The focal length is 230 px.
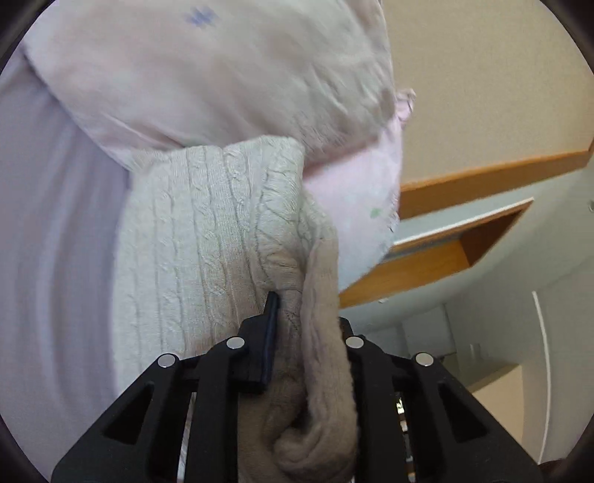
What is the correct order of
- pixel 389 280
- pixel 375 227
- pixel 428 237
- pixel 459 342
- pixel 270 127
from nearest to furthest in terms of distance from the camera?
pixel 270 127 < pixel 375 227 < pixel 428 237 < pixel 389 280 < pixel 459 342

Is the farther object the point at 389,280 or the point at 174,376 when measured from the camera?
the point at 389,280

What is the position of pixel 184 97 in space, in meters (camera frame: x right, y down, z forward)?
(-0.083, -0.105, 0.129)

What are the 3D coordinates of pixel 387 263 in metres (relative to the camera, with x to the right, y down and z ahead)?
(0.733, 0.180, 1.771)

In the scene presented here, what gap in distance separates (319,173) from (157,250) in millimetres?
267

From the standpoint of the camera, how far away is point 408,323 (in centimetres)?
362.4

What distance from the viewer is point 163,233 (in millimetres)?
128

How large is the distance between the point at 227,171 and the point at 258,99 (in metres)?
0.079

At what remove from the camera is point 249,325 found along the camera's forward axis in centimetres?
8.9

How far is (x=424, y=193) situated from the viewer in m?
0.576

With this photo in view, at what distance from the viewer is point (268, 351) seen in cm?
7.6

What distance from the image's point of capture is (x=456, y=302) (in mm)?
3081

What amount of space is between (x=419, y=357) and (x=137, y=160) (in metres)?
0.222

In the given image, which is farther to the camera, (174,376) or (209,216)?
(209,216)

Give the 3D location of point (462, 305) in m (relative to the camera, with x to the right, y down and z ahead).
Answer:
(2.670, 1.041, 2.916)

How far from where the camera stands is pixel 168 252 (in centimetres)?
12.4

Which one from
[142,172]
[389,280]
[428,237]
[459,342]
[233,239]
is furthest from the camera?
[459,342]

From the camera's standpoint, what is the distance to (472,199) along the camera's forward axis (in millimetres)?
647

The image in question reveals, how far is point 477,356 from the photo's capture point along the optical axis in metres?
2.469

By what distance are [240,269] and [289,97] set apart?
0.514 ft

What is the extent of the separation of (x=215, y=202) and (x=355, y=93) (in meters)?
0.190

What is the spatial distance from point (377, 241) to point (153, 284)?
0.430 meters
